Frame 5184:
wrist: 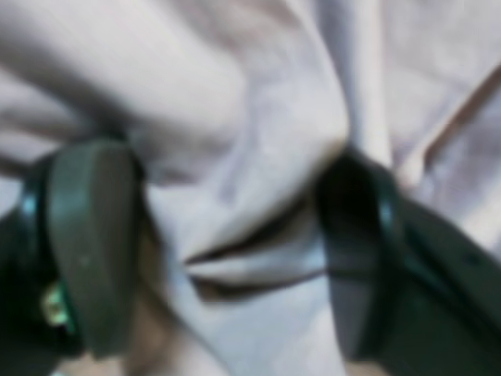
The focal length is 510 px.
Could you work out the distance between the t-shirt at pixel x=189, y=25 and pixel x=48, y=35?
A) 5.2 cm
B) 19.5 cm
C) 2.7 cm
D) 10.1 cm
C

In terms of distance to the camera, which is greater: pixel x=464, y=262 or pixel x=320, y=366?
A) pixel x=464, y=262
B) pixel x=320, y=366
B

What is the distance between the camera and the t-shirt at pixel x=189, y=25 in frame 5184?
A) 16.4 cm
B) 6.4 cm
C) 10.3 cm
C

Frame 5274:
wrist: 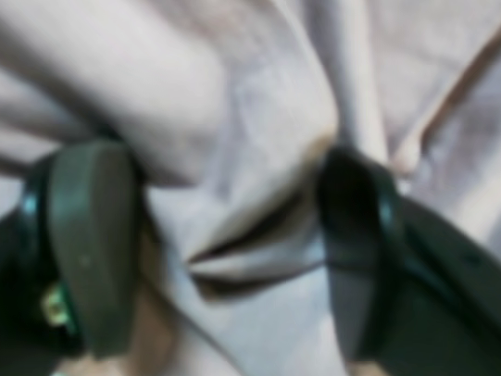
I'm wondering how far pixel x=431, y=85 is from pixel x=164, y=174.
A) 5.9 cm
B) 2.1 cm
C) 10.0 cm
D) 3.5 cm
A

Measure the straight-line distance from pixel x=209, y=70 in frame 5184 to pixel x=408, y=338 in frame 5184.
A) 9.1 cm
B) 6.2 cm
B

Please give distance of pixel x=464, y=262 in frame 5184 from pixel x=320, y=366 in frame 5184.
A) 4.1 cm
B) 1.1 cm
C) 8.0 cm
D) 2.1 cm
A

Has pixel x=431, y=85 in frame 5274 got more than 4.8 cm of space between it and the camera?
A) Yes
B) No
A

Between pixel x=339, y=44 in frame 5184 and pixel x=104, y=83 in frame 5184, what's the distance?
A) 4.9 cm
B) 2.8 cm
A

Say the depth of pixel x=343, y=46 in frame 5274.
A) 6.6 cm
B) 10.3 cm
B

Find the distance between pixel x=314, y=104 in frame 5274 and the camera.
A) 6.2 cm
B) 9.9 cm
B

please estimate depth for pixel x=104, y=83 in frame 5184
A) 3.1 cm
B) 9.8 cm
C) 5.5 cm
B

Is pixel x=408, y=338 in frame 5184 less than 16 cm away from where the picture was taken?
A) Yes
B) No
A

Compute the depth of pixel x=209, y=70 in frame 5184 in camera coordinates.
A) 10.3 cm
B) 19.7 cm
A

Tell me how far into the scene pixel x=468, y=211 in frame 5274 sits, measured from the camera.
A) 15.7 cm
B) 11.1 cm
B

